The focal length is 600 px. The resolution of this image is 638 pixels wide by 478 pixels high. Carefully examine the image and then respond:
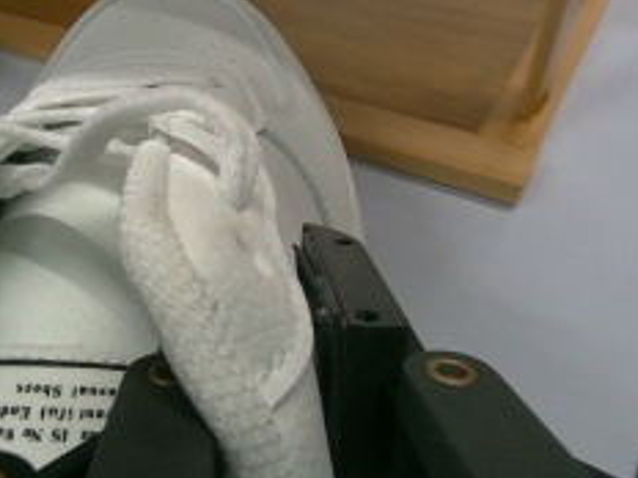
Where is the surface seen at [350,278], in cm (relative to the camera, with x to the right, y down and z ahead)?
(0.4, 0.6, 9.1)

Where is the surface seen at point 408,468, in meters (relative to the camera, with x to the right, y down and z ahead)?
(0.011, 0.028, 0.075)

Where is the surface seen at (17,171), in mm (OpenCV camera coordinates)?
(-61, -14, 114)

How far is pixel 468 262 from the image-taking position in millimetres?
203

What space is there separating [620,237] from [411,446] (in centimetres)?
16.0

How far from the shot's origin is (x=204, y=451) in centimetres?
6.0

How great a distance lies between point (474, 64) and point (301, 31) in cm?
8.1

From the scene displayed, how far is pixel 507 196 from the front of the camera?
217mm

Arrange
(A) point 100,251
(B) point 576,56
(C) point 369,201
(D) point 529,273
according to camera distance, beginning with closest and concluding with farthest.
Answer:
(A) point 100,251
(D) point 529,273
(C) point 369,201
(B) point 576,56

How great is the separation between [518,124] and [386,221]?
62 millimetres

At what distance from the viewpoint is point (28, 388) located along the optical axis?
86 mm

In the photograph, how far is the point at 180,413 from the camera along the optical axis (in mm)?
66

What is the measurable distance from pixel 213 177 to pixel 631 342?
0.460 ft

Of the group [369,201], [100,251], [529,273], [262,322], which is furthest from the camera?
[369,201]

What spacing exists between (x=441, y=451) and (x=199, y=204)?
0.048 metres

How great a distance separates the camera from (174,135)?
110 millimetres

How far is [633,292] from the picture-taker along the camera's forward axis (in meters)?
0.195

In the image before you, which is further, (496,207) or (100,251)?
(496,207)

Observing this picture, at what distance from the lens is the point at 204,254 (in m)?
0.081

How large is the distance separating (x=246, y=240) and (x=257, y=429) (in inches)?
1.26

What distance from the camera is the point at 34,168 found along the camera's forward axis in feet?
0.382

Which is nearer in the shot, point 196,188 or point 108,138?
point 196,188

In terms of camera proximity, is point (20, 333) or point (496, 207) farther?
point (496, 207)
